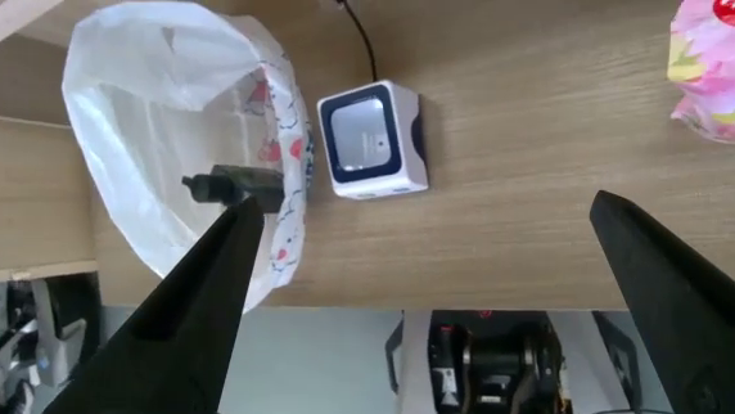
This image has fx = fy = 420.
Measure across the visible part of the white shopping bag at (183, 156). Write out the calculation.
Actual size: about 22.7 cm
Opposite edges: (97, 186), (306, 116)
Size in pixels = sqrt((306 - 97)^2 + (186 - 116)^2) = 220 px
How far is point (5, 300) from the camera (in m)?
2.044
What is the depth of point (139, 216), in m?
0.448
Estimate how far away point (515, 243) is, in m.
0.431
